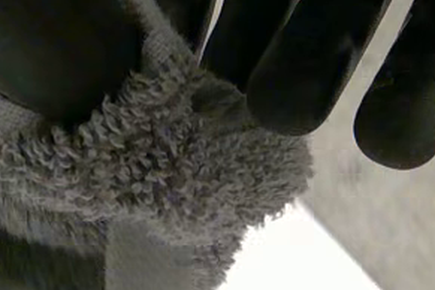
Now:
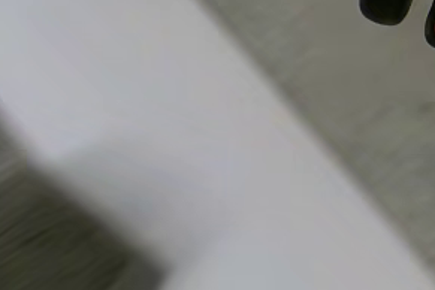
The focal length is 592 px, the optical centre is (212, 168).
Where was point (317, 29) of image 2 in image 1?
[401, 219]
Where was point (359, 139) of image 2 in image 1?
out of view
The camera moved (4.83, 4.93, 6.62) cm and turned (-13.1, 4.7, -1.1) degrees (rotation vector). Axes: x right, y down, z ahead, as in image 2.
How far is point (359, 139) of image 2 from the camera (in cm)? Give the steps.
In image 1: out of view, so can't triangulate
Depth ≈ 60.9 cm
